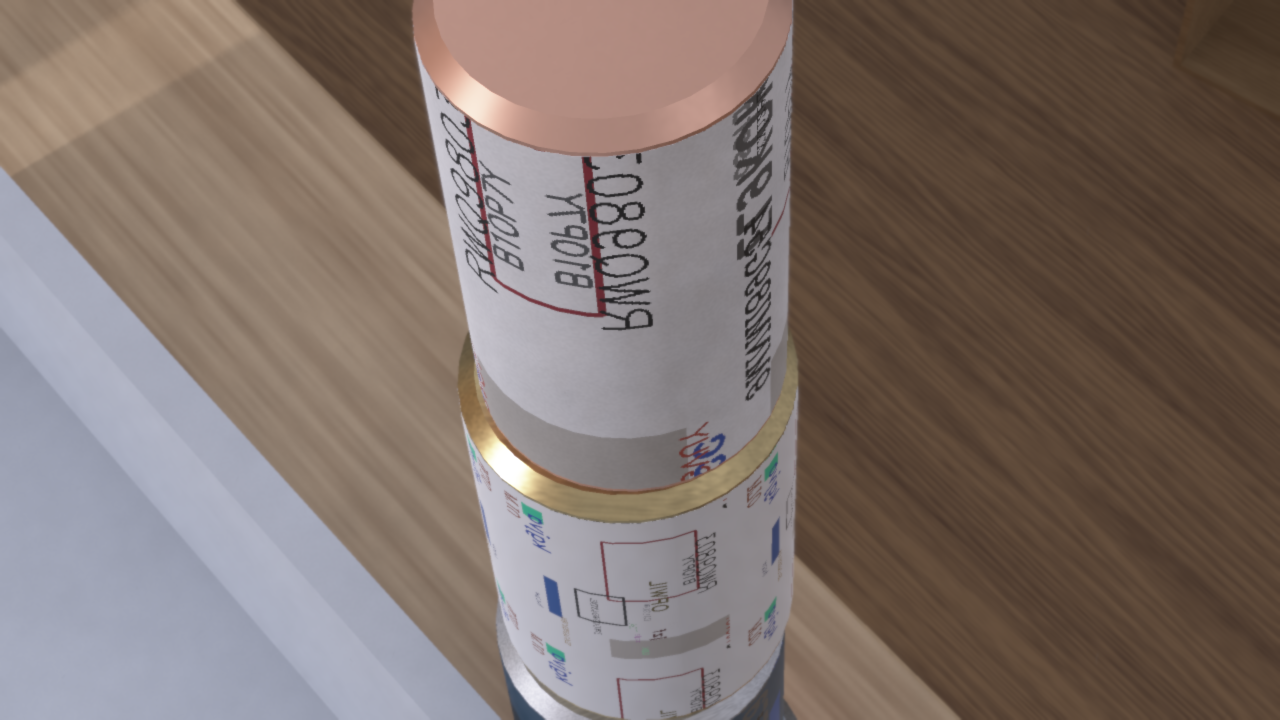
1. I want to know how far the spot at pixel (29, 440) is from the camera. Roughly is fine.
roughly 80 cm
2. Checking: how far is the can at (618, 222) from my camera right now? Roughly is fine.
roughly 41 cm
3. Checking: how far is the spot at pixel (661, 469) from the spot at pixel (685, 164)? Roughly is fine.
roughly 10 cm
4. Which is nearer in depth, the spot at pixel (1124, 351) or the spot at pixel (661, 469)?
the spot at pixel (661, 469)
5. Please tell me the depth of the spot at pixel (1247, 103) as seen from the camera. Roughly is fine.
roughly 197 cm
